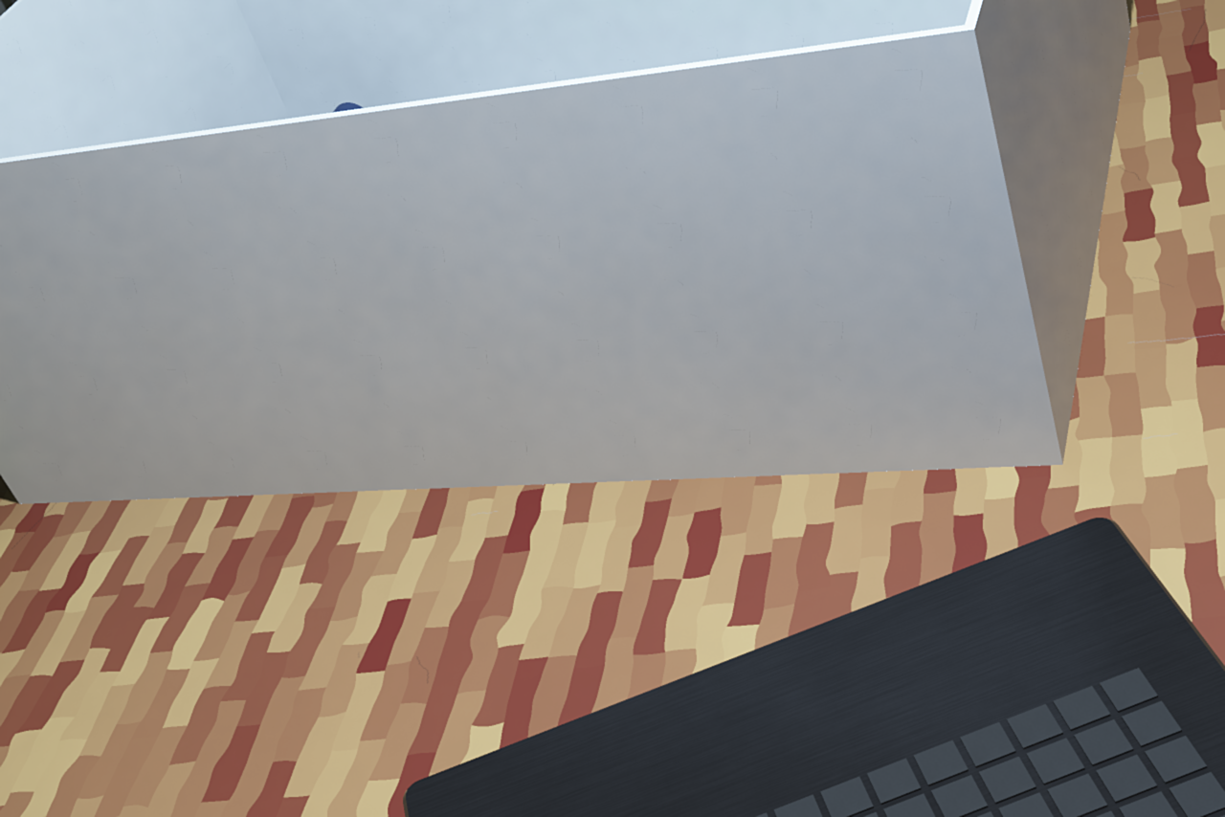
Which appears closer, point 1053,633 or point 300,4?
point 1053,633

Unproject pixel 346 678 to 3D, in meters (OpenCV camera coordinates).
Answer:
(-0.124, 0.126, 0.837)

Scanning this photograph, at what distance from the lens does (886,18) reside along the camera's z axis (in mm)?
1128

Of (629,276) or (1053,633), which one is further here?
(629,276)

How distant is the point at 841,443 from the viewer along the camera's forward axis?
834 mm

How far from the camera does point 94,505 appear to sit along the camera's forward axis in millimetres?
1022

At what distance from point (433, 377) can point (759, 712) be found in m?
0.256

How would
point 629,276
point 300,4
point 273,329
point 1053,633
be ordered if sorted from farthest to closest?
point 300,4
point 273,329
point 629,276
point 1053,633

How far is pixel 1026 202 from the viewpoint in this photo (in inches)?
29.81

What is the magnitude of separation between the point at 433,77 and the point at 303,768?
1.981 ft

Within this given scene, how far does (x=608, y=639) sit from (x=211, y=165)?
0.937 ft

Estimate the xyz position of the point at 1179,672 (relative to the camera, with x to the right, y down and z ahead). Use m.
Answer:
(0.214, 0.099, 0.677)

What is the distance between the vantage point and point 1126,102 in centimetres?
102.6

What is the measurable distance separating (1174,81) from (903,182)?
37.2 cm

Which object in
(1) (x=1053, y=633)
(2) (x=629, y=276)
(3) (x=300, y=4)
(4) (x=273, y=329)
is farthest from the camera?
(3) (x=300, y=4)

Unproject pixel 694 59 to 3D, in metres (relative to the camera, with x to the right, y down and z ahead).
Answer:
(0.054, -0.231, 1.187)

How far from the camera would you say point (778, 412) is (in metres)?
0.833

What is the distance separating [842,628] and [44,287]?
451 millimetres

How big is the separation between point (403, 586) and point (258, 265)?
0.562 feet

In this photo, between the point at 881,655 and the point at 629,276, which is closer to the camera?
the point at 881,655

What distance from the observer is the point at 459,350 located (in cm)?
86.6

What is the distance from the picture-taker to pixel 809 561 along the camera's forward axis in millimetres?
805

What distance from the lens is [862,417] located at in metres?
0.820
